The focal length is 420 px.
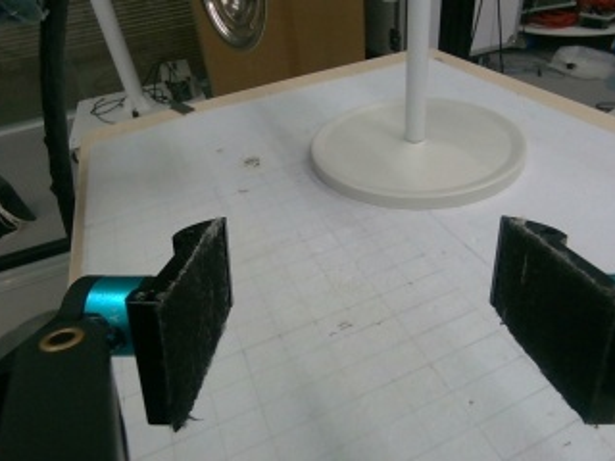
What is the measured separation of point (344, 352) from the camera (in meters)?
0.24

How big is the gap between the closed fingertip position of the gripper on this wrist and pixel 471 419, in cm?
14.3

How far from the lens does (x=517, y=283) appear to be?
0.306ft

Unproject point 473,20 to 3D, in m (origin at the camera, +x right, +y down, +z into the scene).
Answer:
(0.572, -0.723, 1.409)

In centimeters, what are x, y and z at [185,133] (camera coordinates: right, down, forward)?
(-15.2, -12.1, 52.4)

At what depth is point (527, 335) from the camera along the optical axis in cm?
9.0

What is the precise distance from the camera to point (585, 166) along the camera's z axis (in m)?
0.36

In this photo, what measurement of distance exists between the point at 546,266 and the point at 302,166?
0.35 metres

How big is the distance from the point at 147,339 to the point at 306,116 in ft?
1.57

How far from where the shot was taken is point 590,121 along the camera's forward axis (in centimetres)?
43.0

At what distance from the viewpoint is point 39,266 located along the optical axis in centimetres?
139.5

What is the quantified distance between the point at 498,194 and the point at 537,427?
0.20 meters

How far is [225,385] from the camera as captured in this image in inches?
9.33

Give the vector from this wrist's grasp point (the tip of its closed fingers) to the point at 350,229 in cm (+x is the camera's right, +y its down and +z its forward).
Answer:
(2.3, -0.9, 22.0)

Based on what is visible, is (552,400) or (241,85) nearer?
(552,400)

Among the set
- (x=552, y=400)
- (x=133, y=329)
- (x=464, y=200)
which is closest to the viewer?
(x=133, y=329)

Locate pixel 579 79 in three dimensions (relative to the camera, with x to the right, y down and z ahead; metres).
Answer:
(1.438, -0.798, 2.149)

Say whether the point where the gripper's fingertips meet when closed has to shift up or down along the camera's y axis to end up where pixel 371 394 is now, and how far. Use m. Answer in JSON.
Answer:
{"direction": "down", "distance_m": 0.079}

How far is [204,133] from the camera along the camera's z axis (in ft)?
1.70

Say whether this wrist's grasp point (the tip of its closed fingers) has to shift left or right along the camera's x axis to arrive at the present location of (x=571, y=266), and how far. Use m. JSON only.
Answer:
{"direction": "right", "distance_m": 0.037}

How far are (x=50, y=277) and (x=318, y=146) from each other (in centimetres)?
126.0

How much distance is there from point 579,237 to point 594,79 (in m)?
2.39

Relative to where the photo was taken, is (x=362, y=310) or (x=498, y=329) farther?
(x=362, y=310)

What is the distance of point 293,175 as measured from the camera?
410 millimetres

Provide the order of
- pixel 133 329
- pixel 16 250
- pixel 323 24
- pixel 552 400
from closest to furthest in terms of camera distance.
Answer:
pixel 133 329 → pixel 552 400 → pixel 16 250 → pixel 323 24

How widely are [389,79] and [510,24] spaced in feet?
6.96

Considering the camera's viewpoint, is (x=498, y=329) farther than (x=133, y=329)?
Yes
